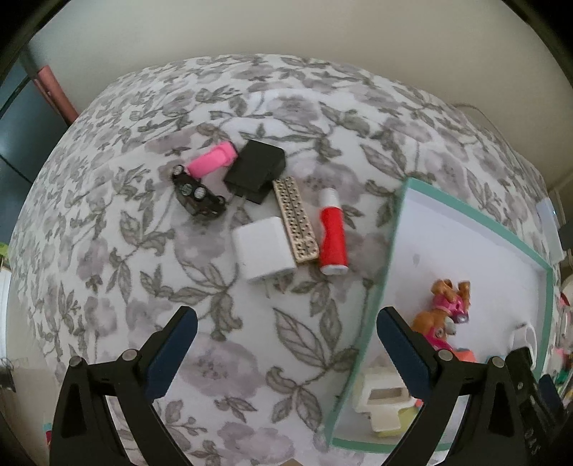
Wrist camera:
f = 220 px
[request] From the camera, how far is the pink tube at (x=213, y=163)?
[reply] Approximately 17.5 centimetres.
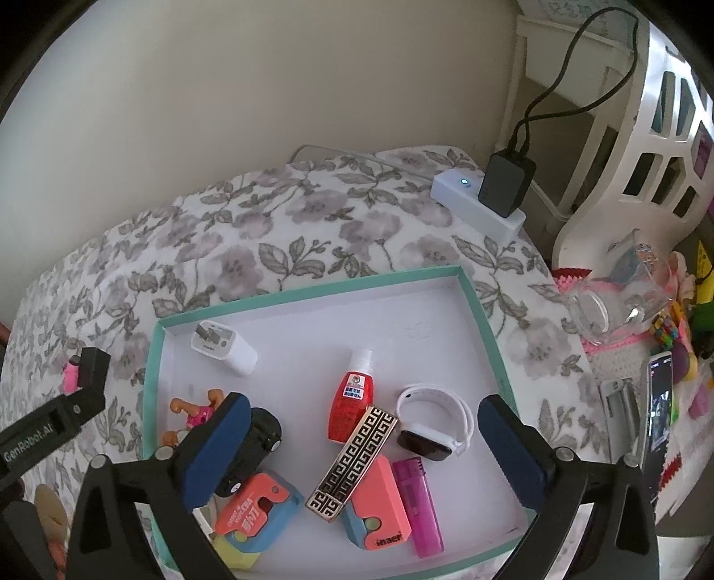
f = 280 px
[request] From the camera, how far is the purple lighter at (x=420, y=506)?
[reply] Approximately 15.1 centimetres.
